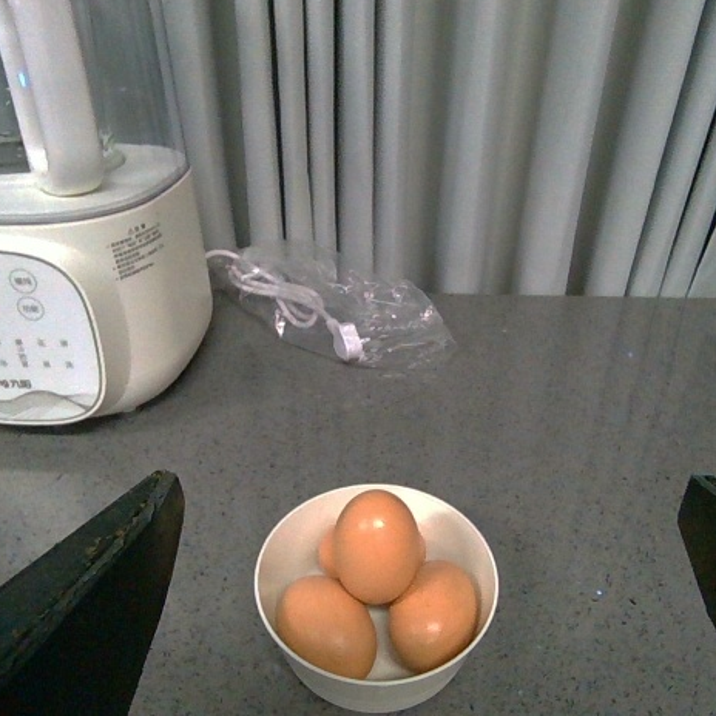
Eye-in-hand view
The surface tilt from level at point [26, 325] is 89°.
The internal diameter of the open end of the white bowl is 11.1 centimeters.
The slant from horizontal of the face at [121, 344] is 88°.
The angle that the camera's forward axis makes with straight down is 59°.
